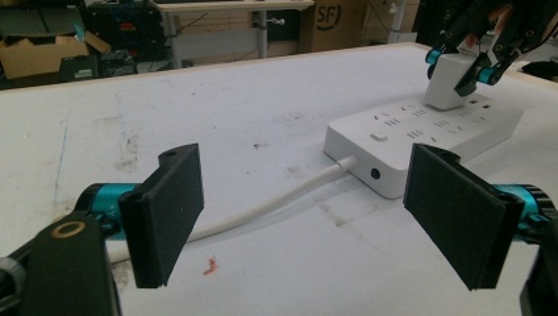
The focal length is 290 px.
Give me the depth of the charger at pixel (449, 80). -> 0.281 meters
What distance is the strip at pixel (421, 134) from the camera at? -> 0.253 meters
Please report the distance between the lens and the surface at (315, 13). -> 2.481 meters
